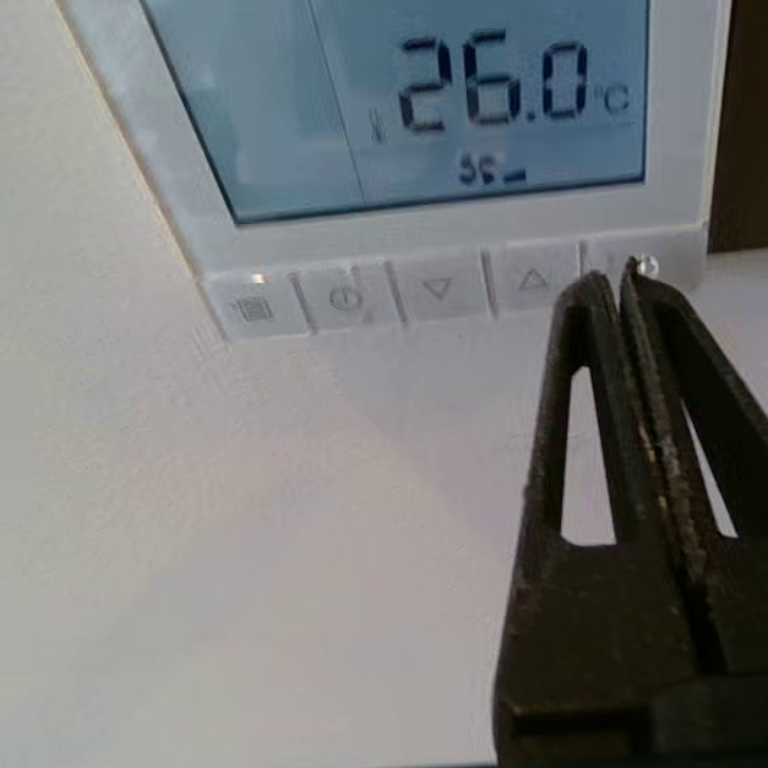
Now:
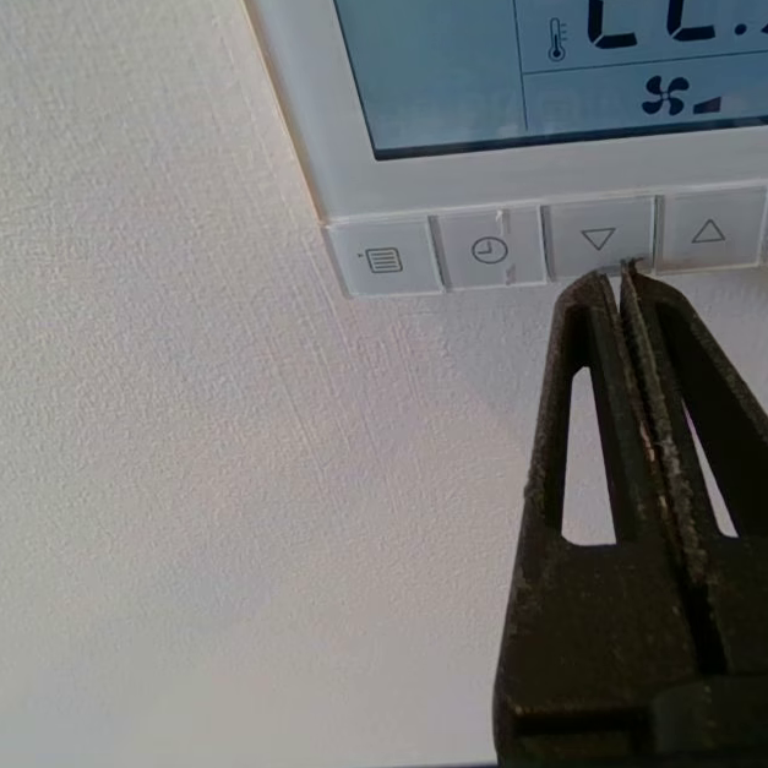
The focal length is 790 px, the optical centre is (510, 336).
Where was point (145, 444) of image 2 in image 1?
[68, 469]
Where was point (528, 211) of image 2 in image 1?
[374, 265]
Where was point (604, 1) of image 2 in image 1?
[411, 96]
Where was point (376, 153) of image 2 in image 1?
[235, 220]
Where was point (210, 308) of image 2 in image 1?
[117, 347]
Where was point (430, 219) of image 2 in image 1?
[291, 274]
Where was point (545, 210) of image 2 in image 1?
[389, 264]
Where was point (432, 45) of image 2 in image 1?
[267, 136]
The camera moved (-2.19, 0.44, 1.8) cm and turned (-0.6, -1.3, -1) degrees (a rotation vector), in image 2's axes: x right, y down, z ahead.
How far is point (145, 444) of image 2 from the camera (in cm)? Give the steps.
Same point in image 1: (68, 469)
Lens distortion: small
Without the rotation = (68, 469) rotated by (0.6, 1.3, 1) degrees = (90, 451)
Parallax in x = 90 - 145 = -55 px
Pixels from centre = 90 - 510 = -420 px
Depth = (focal length * move right - pixels from centre * move ahead) / parallax = (790 * (-2.19) - (-420) * 1.8) / (-55) = (-1730.1 - (-756)) / (-55) = -974.1 / (-55) = 17.7 cm
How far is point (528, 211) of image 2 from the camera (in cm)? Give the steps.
Same point in image 1: (374, 265)
Lens distortion: small
Without the rotation = (374, 265) rotated by (0.6, 1.3, 1) degrees = (394, 255)
Parallax in x = 394 - 528 = -134 px
Pixels from centre = 394 - 510 = -116 px
Depth = (focal length * move right - pixels from centre * move ahead) / parallax = (790 * (-2.19) - (-116) * 1.8) / (-134) = (-1730.1 - (-208.8)) / (-134) = -1521.3 / (-134) = 11.4 cm
